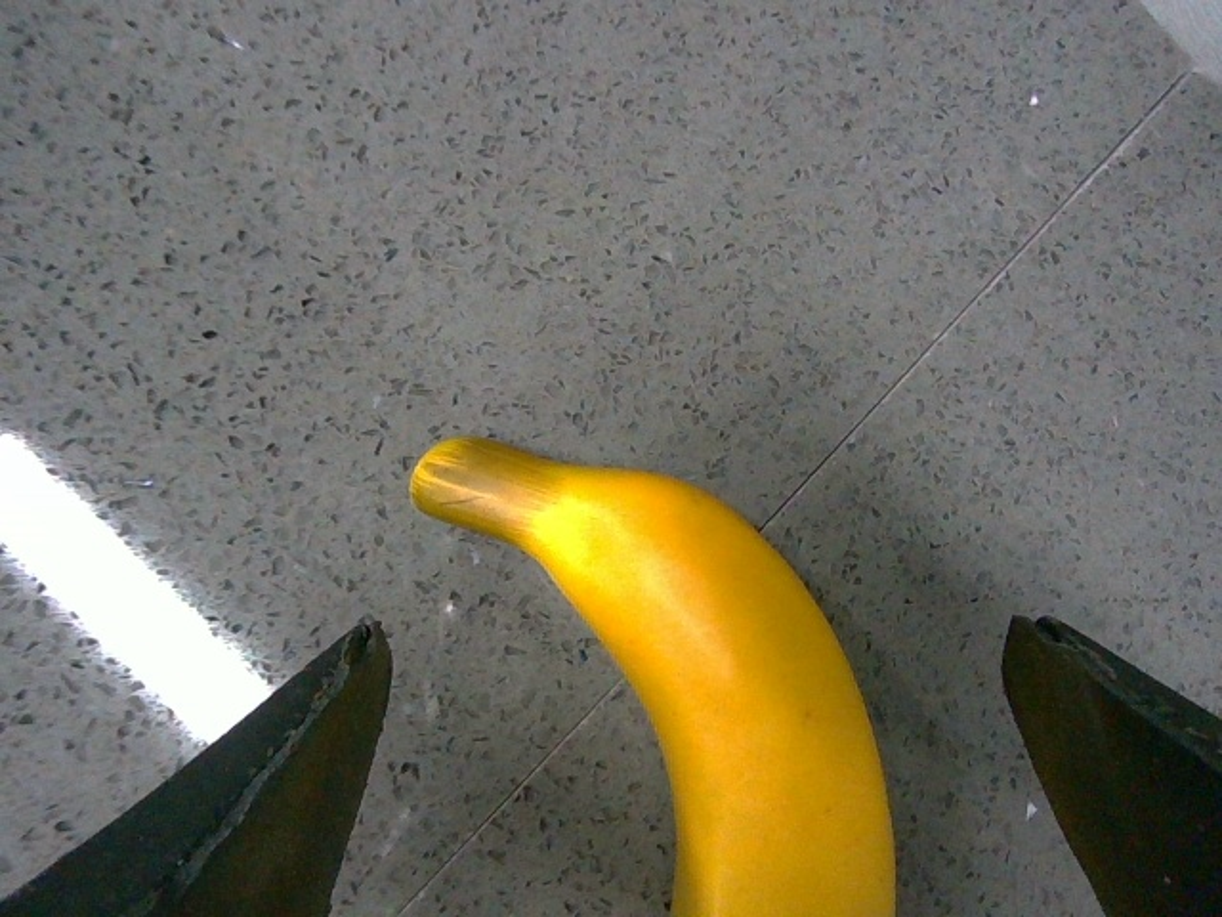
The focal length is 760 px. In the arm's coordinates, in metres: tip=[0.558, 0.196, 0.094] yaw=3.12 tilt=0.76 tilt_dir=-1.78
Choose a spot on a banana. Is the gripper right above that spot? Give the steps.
Banana: at (722, 644)
Spot straight below the gripper: (617, 637)
Error right in the image ≈ 0.017 m
Error up in the image ≈ -0.001 m
Image right, in the arm's axes = (cos(yaw), sin(yaw)) = (cos(3.12), sin(3.12)) = (-1.000, 0.022)
Image up, in the arm's axes = (-sin(yaw), cos(yaw)) = (-0.022, -1.000)
Move = error right × image right + error up × image up = 0.017 × (-1.000, 0.022) + (-0.001) × (-0.022, -1.000) = (-0.017, 0.001) m
Goal = tip + move = (0.558, 0.196) + (-0.017, 0.001) = (0.541, 0.197) m
Length of the move = √((-0.017)² + 0.001²) = 0.017 m
Lined up (within 0.02 m)? 0.017 < 0.02, so yes
